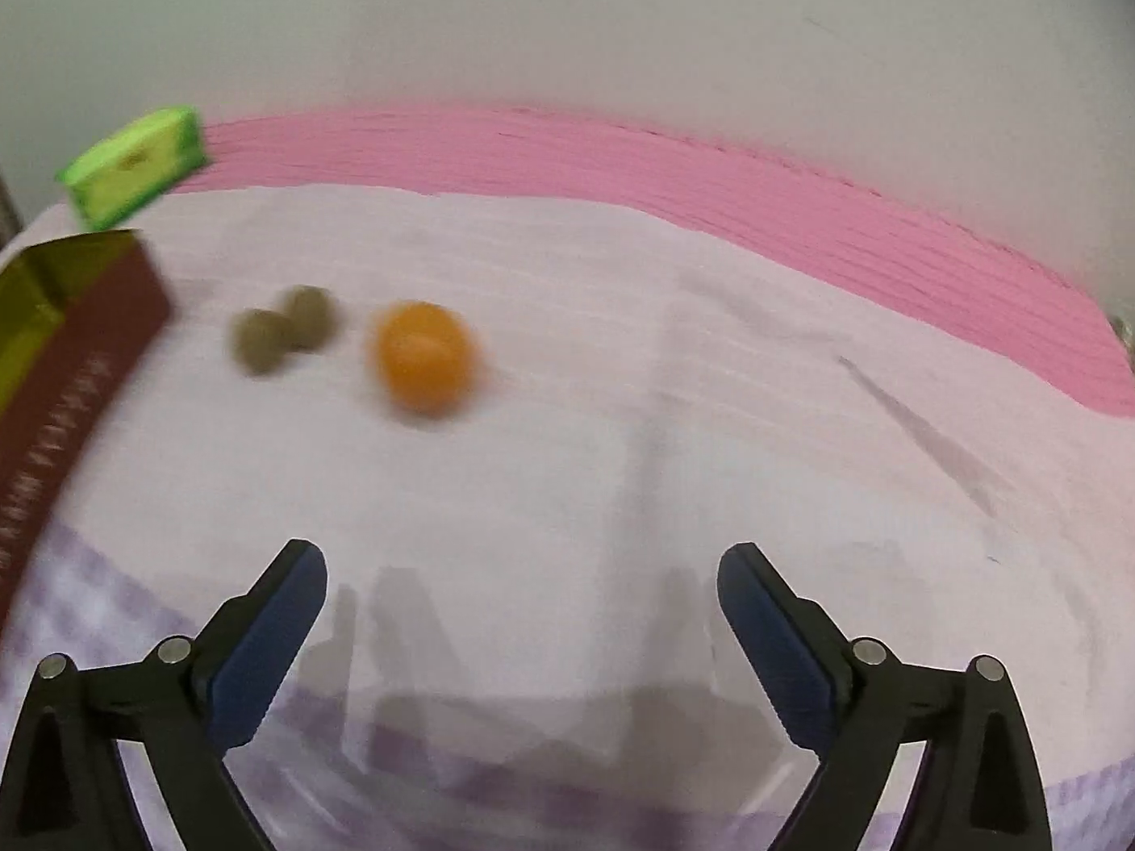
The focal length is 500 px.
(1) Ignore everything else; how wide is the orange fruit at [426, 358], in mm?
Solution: 34
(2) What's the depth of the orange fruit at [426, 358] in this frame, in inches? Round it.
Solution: 6
